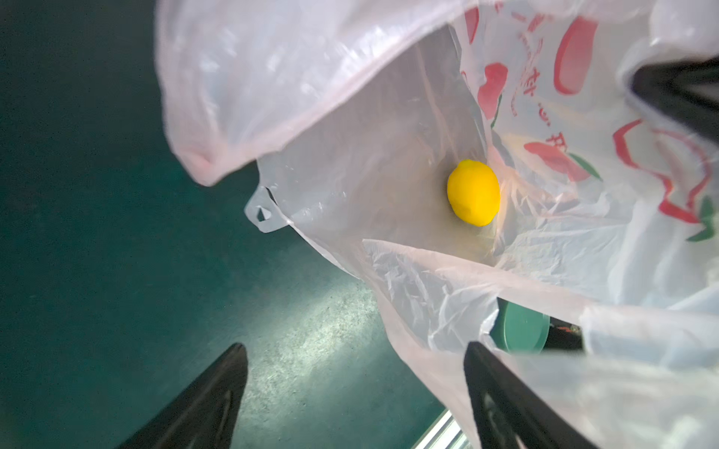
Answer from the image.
Sideways distance, fingertips to the yellow lemon @ (473,192)? Answer: 15.5 centimeters to the right
Give the depth of the yellow lemon @ (473,192) relative to the camera. Answer: ~32.8 centimeters
